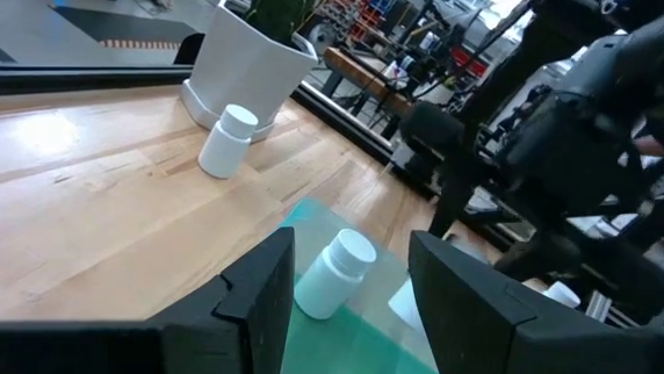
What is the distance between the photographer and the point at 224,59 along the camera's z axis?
1.429 feet

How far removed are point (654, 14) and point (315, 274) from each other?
11.29 inches

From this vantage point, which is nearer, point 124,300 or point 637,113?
point 637,113

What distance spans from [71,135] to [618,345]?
39.9 cm

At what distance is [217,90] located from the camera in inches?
17.84

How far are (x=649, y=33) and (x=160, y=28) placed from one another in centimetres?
406.3

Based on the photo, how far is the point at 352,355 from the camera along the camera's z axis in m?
0.310

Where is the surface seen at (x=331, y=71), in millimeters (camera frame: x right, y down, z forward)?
(-5, -598, 1942)

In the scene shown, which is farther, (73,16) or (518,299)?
(73,16)

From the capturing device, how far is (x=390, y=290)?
415mm

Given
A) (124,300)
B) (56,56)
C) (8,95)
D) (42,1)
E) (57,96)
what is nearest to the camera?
(124,300)

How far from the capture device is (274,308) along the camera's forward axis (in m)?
0.082

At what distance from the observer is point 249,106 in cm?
46.6

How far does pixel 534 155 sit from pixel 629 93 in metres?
0.054

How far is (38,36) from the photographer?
7.384 ft

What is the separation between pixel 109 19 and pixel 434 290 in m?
3.796

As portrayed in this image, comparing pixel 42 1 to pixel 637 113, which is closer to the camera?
pixel 637 113

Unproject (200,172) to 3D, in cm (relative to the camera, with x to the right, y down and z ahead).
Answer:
(-14.0, -1.5, 39.6)

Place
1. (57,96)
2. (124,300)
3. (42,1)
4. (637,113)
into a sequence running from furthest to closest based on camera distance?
(42,1) > (57,96) > (124,300) > (637,113)

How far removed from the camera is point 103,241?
0.874 ft

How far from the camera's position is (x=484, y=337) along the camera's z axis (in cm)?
6.7

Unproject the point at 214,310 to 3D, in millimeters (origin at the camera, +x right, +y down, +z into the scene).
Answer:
(-20, 20, 62)

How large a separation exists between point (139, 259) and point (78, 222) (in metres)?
0.052
